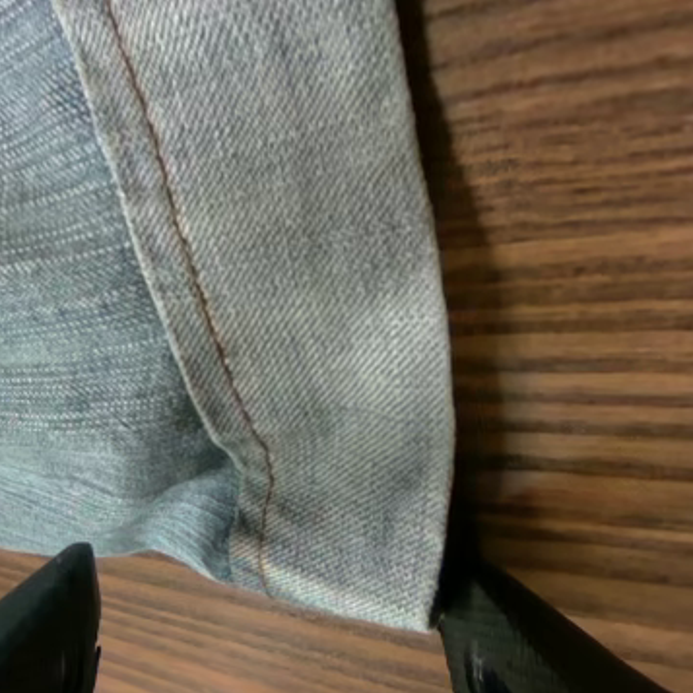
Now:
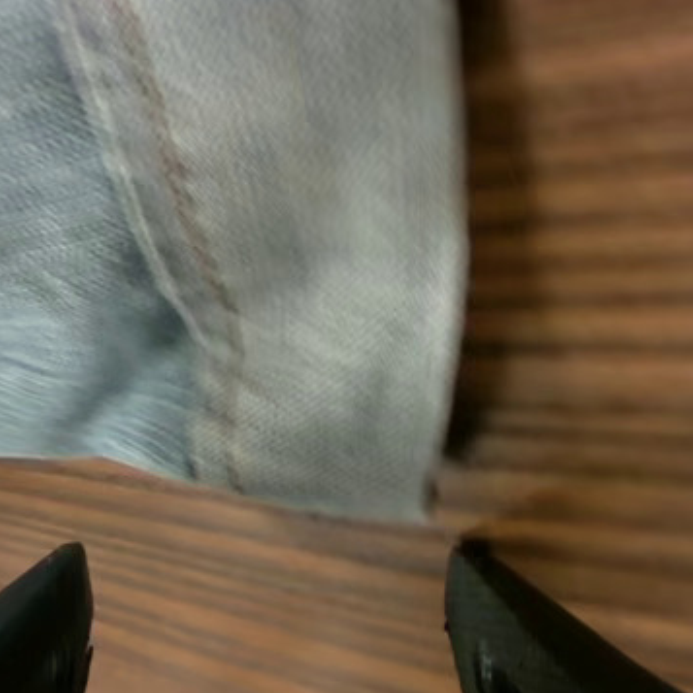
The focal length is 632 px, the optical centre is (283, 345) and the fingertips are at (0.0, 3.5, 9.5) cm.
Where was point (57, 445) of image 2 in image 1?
[113, 545]
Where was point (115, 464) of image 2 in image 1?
[163, 557]
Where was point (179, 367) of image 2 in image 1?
[220, 484]
